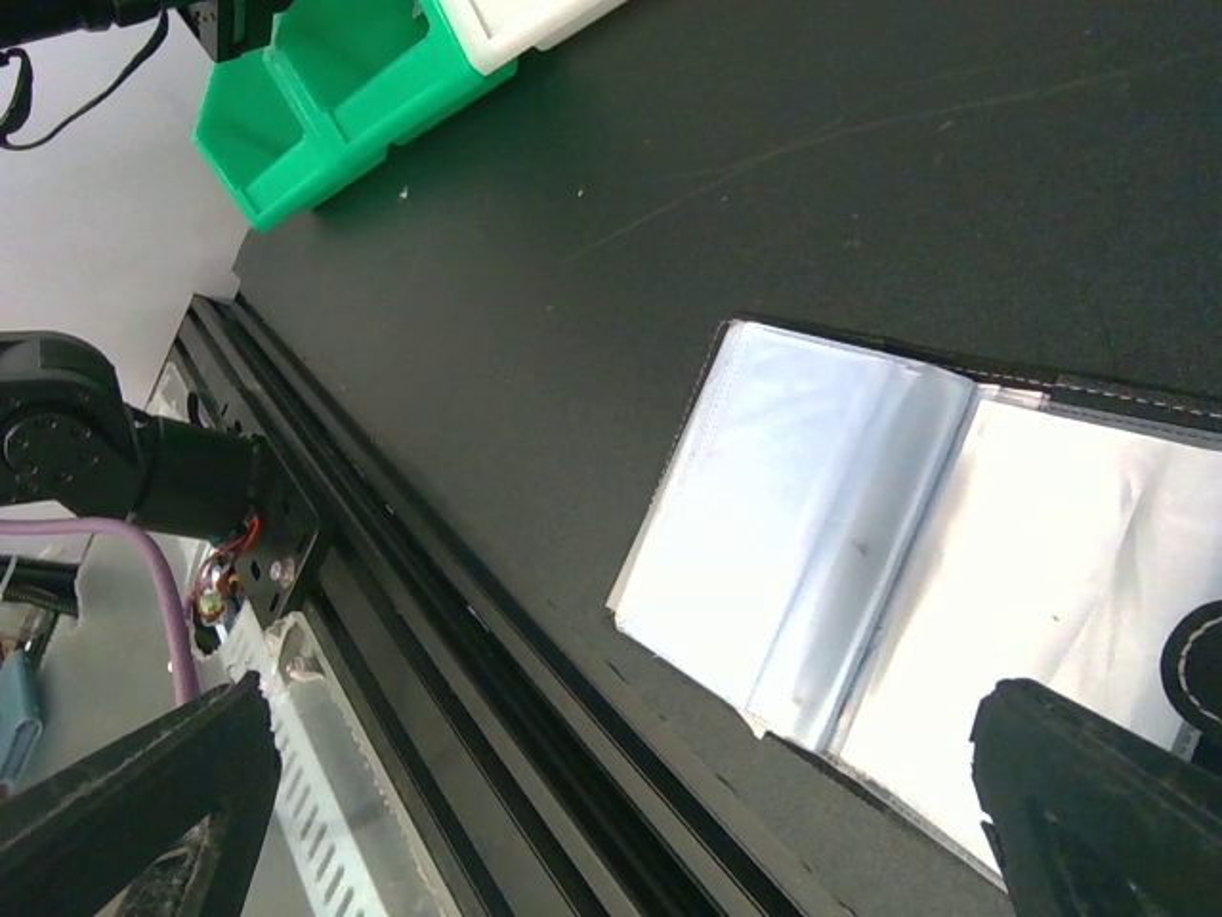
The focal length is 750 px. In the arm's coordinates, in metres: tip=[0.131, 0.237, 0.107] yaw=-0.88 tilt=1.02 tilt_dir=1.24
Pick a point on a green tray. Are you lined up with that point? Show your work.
Green tray: pixel (354, 77)
Going straight down, the gripper lands at: (907, 727)
Error right in the picture ≈ -0.241 m
Error up in the picture ≈ 0.337 m
Picture right, in the arm's axes = (cos(yaw), sin(yaw)) = (cos(-0.88), sin(-0.88)) = (0.637, -0.771)
Picture up, in the arm's axes = (-sin(yaw), cos(yaw)) = (0.771, 0.637)
Move = error right · picture right + error up · picture up = -0.241 · (0.637, -0.771) + 0.337 · (0.771, 0.637) = (0.106, 0.400) m
New position = tip + move = (0.131, 0.237) + (0.106, 0.400) = (0.237, 0.637) m
Distance to move = √(0.106² + 0.400²) = 0.414 m
Lined up (within 0.02 m)? 0.414 ≥ 0.02, so no
